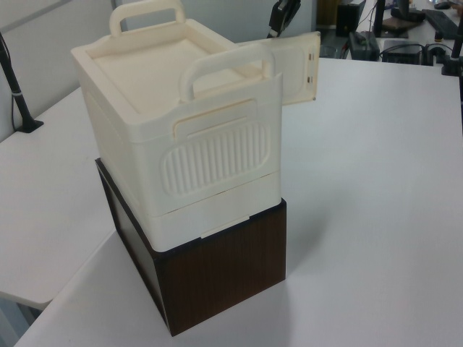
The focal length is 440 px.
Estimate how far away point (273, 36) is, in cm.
93.0
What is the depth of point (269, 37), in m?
0.933
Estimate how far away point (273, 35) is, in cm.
92.8
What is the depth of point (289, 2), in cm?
86.2
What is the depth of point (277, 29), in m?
0.902
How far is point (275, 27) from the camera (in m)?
0.905
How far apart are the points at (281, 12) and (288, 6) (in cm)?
2.8
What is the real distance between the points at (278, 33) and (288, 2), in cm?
7.9
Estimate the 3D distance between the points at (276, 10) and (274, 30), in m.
0.067
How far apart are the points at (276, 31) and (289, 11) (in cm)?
4.7
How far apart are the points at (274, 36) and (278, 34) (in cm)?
1.1
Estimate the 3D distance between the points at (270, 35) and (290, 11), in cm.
6.6
